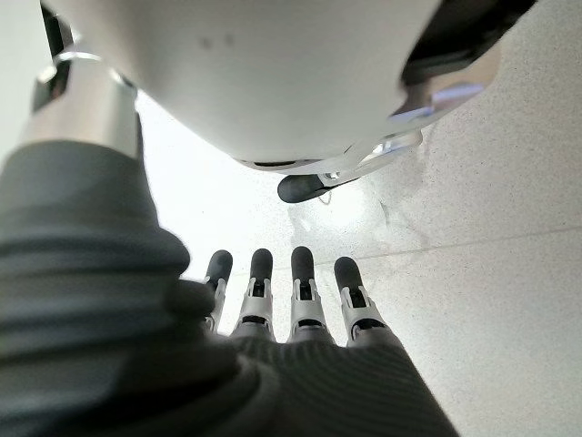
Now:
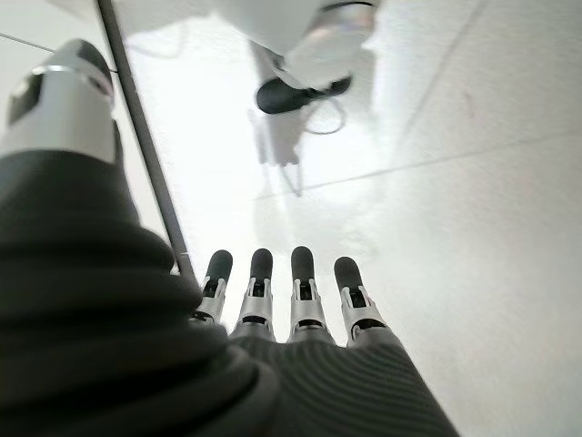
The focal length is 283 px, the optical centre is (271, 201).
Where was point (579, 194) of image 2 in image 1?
[514, 299]
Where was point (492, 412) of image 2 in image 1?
out of view
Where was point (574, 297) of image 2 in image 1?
[518, 399]
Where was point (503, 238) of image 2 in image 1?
[445, 337]
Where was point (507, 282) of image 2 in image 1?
[453, 381]
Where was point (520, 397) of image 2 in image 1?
out of view
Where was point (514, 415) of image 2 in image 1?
out of view
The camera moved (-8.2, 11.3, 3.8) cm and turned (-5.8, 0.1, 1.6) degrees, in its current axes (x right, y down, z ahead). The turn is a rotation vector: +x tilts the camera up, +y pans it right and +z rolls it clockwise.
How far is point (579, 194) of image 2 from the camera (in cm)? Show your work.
In image 1: (514, 299)
Lens distortion: too large to triangulate
Estimated depth ~ 46.3 cm
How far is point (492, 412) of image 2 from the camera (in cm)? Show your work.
In image 1: out of view, so can't triangulate
Estimated depth ~ 55.9 cm
